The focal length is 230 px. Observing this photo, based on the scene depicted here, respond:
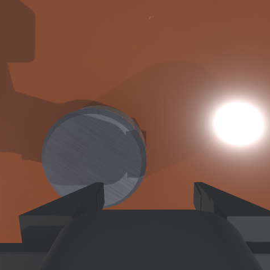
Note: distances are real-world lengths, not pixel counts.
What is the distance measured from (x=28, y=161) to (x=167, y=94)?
5.71 inches

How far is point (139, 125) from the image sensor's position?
0.694 feet

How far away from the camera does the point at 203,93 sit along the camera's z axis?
0.204m

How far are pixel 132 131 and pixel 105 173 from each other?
0.131 ft

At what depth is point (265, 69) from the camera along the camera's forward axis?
19.8 cm

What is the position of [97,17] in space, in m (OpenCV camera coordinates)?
(-0.032, -0.098, 0.195)

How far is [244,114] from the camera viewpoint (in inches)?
8.11

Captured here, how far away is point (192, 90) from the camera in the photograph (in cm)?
20.3

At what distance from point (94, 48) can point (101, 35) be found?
0.039 ft

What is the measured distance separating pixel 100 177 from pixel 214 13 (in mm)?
165

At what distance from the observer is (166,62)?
0.200m

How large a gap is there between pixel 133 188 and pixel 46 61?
0.133 meters

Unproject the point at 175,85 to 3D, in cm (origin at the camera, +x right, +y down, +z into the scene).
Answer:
(3.6, -4.4, 20.3)

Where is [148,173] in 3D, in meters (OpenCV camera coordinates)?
(0.013, 0.037, 0.221)

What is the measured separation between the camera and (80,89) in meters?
0.207

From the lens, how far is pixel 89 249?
0.061 metres

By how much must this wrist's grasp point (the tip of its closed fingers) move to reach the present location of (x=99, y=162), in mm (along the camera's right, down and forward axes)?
(-37, -15, 37)

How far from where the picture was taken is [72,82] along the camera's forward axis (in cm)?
20.6
